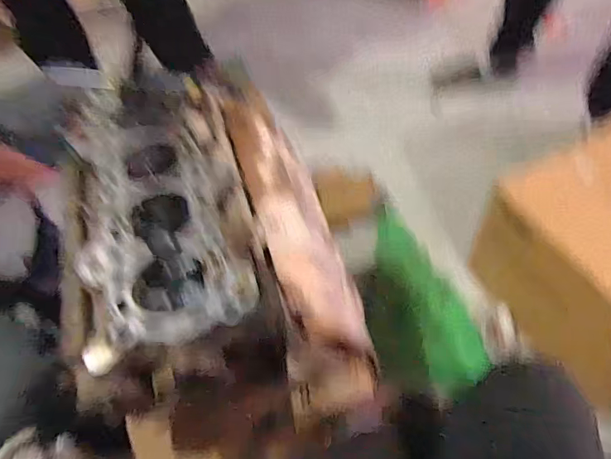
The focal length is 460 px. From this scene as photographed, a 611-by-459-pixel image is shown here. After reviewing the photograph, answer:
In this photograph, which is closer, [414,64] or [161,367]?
[161,367]

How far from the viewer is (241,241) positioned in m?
0.460

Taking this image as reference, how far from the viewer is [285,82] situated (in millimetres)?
2421

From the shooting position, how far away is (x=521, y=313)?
976 millimetres

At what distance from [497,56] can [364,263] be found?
0.758 meters

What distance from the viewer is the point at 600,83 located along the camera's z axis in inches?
46.67

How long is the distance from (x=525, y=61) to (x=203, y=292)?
1.277 m

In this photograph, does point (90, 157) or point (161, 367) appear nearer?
point (161, 367)

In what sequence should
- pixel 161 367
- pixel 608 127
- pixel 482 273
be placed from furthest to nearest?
pixel 608 127 → pixel 482 273 → pixel 161 367

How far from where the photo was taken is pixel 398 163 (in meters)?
1.446

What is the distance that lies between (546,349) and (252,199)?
75.0cm

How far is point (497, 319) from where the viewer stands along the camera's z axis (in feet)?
3.336

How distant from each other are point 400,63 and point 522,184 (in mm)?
798

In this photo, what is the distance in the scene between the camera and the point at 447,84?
1463 mm

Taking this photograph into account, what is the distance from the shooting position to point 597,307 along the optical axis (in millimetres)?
835

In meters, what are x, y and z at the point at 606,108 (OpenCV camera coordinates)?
(0.779, -0.312, 1.194)

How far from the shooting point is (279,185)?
51.6 cm

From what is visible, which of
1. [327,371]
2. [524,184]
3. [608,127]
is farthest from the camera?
[608,127]

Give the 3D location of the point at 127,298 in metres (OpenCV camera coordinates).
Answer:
(-0.159, 0.062, 0.411)

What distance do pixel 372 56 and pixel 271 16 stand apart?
94.1 centimetres

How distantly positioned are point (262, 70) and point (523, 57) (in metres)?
1.446

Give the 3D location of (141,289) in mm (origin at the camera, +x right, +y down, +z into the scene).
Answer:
(-149, 54, 419)

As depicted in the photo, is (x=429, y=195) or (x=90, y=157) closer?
(x=90, y=157)
